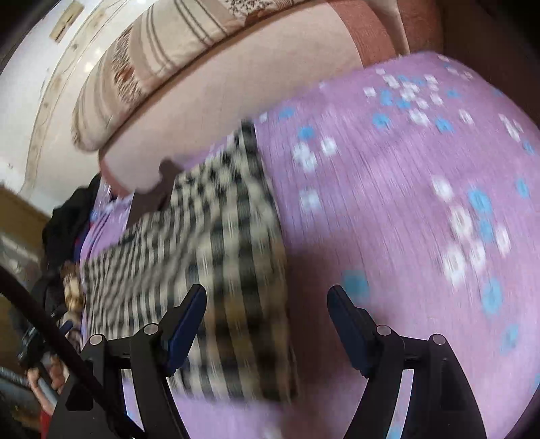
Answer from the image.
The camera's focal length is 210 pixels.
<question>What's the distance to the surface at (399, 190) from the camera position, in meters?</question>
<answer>0.150 meters</answer>
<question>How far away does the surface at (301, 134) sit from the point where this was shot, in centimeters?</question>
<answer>24.0 centimeters</answer>
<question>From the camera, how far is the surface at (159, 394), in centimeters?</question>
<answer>4.1 centimeters</answer>
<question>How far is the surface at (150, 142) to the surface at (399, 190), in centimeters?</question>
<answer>45.8 centimeters</answer>
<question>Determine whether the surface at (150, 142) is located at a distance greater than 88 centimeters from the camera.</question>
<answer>no</answer>
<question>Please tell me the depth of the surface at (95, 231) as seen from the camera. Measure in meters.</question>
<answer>0.479 meters</answer>
